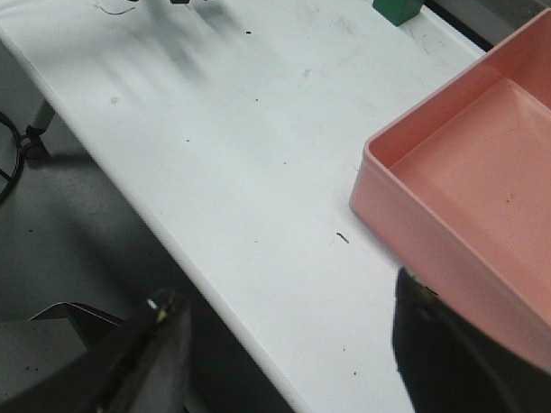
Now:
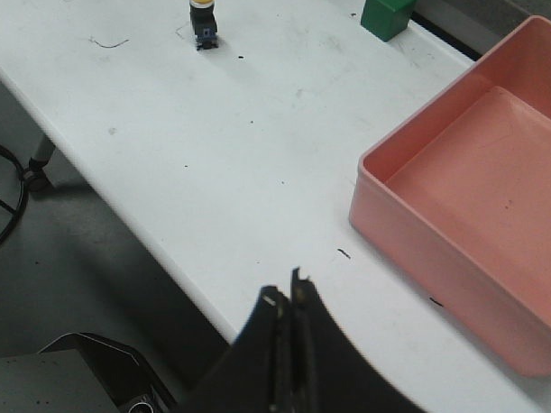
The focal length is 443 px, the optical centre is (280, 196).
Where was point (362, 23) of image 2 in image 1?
[374, 6]
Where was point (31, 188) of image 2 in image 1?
[27, 155]
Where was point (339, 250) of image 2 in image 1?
[338, 234]
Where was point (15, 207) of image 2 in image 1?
[11, 174]
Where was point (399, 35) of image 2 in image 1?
[410, 20]
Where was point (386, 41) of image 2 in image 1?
[397, 26]
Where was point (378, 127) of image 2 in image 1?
[384, 113]
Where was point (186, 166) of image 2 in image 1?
[188, 141]
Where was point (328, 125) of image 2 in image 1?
[334, 108]
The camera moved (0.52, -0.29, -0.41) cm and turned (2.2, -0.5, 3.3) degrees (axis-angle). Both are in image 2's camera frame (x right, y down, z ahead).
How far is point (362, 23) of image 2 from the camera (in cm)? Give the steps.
Match in image 1: (374, 6)
Lens distortion: small
With the camera's turn undone = (374, 6) rotated by (-2.2, 0.5, -3.3) degrees = (366, 20)
Parallax in x = 366 - 362 = 4 px, too small to triangulate
Estimated depth ≈ 61.6 cm
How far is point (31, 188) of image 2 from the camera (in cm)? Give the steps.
Match in image 1: (27, 155)
Lens distortion: small
With the camera's turn undone = (27, 155) rotated by (-2.2, 0.5, -3.3) degrees = (31, 187)
Parallax in y = 187 - 188 = -1 px, too small to triangulate
Estimated depth ≈ 127.1 cm
